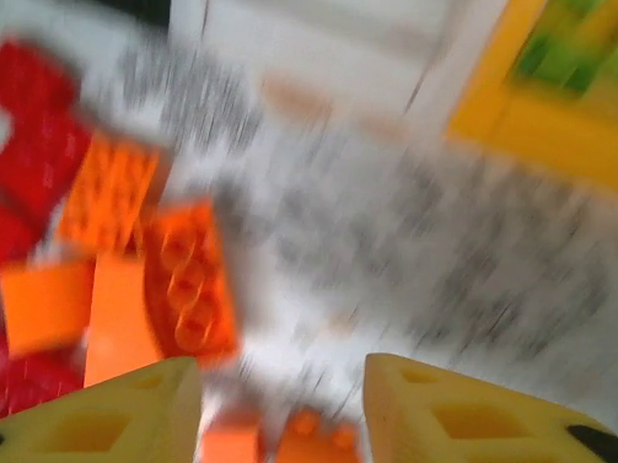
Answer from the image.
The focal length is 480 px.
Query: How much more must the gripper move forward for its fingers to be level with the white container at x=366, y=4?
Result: 18.2 cm
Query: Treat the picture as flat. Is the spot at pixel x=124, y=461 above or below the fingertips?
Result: below
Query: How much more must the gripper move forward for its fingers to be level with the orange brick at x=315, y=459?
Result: 4.3 cm
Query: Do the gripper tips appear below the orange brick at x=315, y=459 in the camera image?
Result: no
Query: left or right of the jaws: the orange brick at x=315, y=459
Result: right
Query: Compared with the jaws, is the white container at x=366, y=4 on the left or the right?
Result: right
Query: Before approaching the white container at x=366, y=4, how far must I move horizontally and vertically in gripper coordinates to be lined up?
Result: right: 4.4 cm and up: 5.7 cm
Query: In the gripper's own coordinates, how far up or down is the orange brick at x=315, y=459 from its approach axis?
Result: down: 8.3 cm
